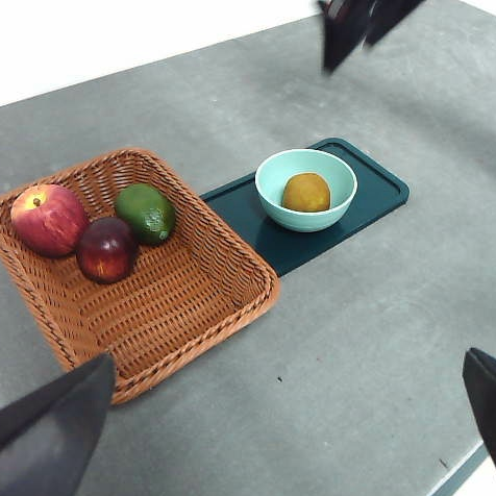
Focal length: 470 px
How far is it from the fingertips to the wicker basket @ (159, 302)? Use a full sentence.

The separation between the fingertips and the wicker basket @ (159, 302) measures 0.395 metres.

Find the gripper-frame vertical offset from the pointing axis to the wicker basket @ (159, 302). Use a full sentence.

The up/down offset of the wicker basket @ (159, 302) from the tool axis, in the tool frame, is 0.152 metres down.

